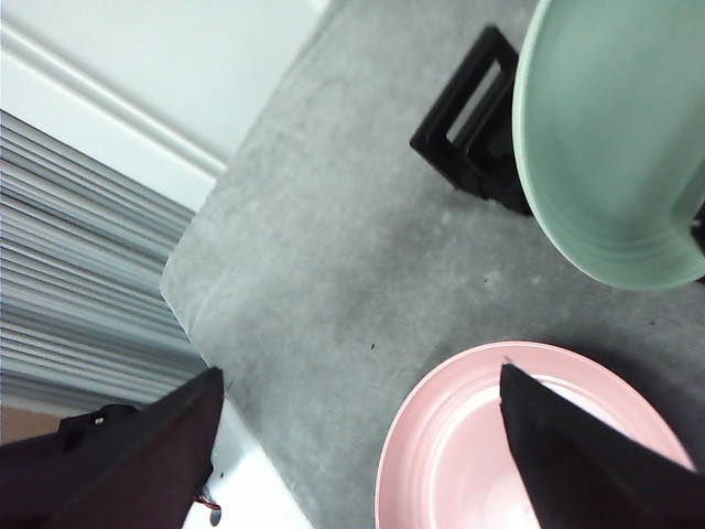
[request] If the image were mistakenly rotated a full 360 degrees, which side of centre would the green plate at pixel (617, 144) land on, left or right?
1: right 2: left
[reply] 1
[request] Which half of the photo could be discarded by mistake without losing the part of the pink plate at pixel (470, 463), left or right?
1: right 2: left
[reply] 2
